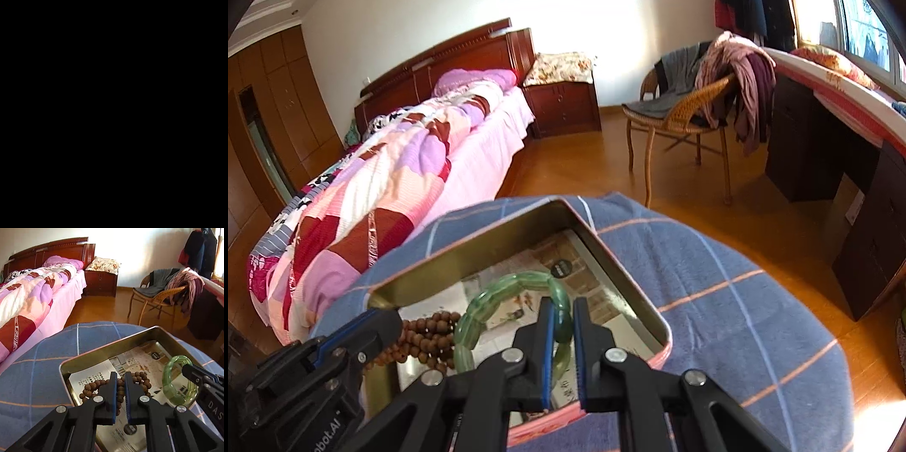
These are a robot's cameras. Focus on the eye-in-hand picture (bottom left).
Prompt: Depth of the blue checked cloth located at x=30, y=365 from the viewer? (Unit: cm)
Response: around 19.3 cm

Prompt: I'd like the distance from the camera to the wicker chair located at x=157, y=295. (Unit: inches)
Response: around 36.0 in

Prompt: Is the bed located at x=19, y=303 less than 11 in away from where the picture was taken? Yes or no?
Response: no

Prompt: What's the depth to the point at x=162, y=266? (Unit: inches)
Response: around 77.2 in

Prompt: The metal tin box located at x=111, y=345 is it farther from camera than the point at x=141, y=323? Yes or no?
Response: no

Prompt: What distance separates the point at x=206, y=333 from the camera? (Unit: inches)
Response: around 48.7 in

